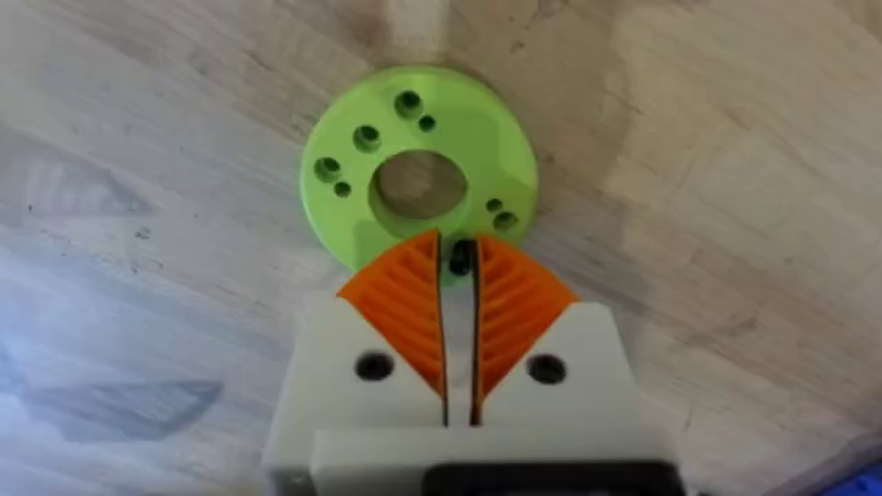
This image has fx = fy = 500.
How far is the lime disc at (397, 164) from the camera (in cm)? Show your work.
Real span: about 8.6 cm
Edge pixels: (298, 181), (529, 143)
Span in the image = sqrt((529 - 298)^2 + (181 - 143)^2) = 234 px
Distance from the camera = focal length * real span / span in the image = 500 * 8.6 / 234 = 18.4 cm
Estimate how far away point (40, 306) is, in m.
0.240
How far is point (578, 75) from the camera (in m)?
0.186
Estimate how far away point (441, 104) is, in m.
0.172
